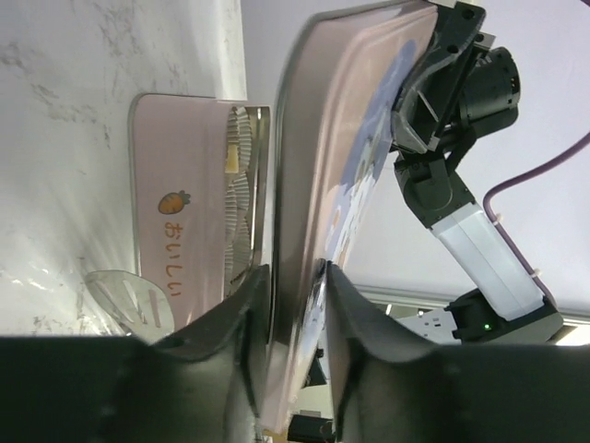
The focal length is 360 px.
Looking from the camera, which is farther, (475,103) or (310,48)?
(475,103)

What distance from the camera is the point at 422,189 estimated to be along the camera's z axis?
1.146 ft

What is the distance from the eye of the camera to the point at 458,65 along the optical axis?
24.0cm

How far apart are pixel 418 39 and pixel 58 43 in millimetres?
163

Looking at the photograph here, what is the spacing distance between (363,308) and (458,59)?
218mm

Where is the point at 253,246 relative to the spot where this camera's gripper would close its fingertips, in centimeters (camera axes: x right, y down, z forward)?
(-4.6, 0.5, 21.3)

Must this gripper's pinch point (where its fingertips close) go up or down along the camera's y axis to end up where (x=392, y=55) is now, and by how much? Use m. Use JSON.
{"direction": "up", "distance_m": 0.080}

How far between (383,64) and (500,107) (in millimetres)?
258

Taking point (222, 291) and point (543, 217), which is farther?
point (543, 217)

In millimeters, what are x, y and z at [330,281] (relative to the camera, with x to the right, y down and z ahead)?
(10, 19, 114)

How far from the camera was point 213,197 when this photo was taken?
0.22 metres

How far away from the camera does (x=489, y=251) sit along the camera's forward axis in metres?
0.40

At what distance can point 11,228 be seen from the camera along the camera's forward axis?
135 mm

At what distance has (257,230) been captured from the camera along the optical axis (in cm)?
36.2

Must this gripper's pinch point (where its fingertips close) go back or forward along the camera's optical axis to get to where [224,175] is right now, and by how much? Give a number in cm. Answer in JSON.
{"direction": "forward", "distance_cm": 6.4}

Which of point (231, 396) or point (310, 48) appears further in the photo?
point (310, 48)

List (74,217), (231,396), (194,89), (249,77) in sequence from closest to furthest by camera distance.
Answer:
(231,396) < (74,217) < (194,89) < (249,77)

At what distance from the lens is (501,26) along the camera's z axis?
46.4cm

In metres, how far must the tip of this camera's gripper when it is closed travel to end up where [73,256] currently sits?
0.11

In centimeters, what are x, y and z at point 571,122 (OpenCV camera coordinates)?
(41.7, -15.5, 55.0)

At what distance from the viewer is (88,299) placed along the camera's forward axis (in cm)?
18.8

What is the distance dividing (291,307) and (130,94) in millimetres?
164

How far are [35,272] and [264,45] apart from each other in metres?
0.45

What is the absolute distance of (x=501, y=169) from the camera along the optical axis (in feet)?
2.07

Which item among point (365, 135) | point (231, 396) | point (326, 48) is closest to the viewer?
point (231, 396)

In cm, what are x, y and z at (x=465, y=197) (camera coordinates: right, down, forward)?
(16.7, -2.6, 36.5)

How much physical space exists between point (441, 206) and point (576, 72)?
0.34 meters
